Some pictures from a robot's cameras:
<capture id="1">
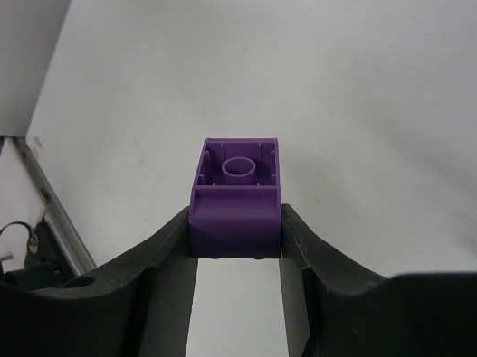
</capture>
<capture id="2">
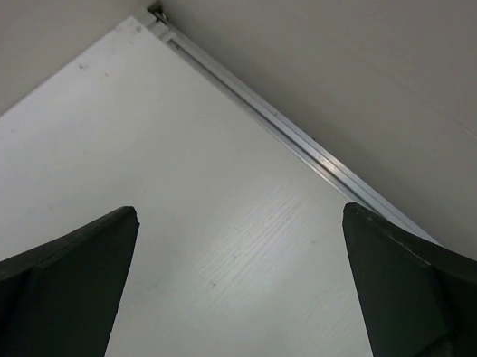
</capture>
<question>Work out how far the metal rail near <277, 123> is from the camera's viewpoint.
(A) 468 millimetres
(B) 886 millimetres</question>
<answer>A</answer>
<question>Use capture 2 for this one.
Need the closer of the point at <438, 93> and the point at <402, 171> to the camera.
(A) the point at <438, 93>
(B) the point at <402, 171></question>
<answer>A</answer>
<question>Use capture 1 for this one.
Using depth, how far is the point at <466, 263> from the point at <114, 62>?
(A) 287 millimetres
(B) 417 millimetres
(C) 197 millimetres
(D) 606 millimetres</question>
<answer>B</answer>
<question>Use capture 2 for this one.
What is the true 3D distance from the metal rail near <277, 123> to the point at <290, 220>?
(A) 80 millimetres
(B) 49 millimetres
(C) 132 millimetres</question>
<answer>C</answer>
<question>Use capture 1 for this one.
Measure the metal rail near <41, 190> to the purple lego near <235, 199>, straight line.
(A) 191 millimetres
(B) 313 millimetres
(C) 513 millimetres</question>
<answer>C</answer>
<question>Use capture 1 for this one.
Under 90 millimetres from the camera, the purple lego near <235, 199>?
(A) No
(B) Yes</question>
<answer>A</answer>
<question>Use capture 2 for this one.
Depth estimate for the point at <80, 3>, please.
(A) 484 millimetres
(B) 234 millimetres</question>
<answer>A</answer>
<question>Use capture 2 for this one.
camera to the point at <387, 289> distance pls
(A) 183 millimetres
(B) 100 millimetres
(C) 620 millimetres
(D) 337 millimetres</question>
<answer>B</answer>
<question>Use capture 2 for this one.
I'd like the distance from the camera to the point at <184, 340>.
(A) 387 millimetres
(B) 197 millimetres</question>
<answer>A</answer>
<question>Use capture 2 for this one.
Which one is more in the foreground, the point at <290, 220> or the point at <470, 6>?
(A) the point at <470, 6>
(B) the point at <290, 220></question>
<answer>A</answer>
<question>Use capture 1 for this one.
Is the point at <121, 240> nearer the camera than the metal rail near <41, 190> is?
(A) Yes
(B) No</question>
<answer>A</answer>
